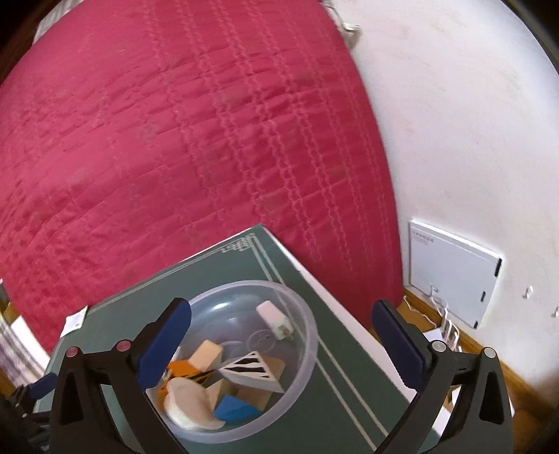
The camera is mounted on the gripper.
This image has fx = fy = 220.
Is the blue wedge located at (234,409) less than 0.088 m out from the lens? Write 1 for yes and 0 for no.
0
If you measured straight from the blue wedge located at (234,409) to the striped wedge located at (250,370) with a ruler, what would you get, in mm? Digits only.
41
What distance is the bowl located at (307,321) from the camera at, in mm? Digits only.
205
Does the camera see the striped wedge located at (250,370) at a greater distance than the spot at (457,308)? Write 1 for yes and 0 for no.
0
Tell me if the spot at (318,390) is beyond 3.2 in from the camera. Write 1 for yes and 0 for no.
1
